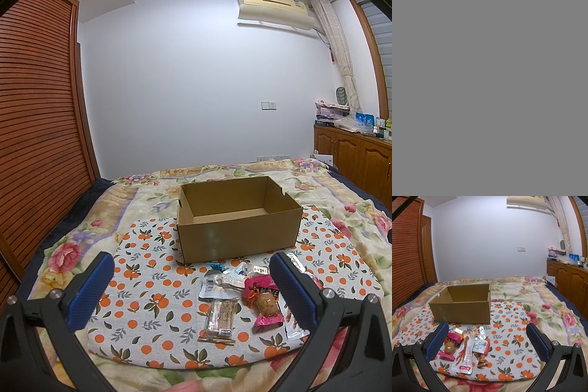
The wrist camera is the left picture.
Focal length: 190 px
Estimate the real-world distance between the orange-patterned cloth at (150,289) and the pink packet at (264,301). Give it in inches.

10.0 in

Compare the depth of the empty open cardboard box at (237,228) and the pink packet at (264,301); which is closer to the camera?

the pink packet

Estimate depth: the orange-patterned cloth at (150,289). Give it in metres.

0.382 m

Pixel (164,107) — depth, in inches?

67.8 in

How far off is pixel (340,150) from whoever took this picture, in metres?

1.388 m

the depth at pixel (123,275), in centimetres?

42.5 cm

